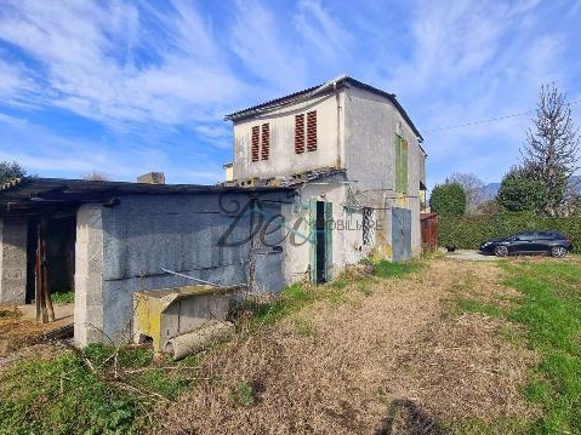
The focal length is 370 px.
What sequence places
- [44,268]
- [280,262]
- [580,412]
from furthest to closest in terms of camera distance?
1. [280,262]
2. [44,268]
3. [580,412]

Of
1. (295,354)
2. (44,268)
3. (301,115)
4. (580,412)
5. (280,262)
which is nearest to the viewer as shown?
(580,412)

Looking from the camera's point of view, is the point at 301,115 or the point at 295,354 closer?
the point at 295,354

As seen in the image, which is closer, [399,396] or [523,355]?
[399,396]

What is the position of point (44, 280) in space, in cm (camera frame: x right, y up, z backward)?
(-506, -129, -745)

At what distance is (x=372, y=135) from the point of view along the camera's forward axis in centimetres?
1370

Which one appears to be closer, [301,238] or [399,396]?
[399,396]

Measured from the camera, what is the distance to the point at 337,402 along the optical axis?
4.29 metres

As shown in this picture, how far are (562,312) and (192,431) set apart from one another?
7.76 m

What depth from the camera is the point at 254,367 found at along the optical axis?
483cm

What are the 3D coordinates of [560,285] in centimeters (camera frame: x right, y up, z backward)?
(809, -203, -1109)

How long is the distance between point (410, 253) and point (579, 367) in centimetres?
1158

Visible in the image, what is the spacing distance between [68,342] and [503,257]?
20.0 meters

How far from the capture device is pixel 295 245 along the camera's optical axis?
34.9 ft

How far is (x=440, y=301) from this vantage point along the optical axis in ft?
29.7

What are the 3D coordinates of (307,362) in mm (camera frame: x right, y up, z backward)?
(238, -2051, -5177)

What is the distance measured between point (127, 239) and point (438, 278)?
9790 millimetres

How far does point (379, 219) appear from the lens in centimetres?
1408

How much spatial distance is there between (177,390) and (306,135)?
1041 centimetres

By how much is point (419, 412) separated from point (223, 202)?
5722mm

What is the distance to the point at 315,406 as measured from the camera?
13.5 ft

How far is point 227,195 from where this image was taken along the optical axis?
27.5 ft

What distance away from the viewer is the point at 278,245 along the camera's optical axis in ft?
33.0
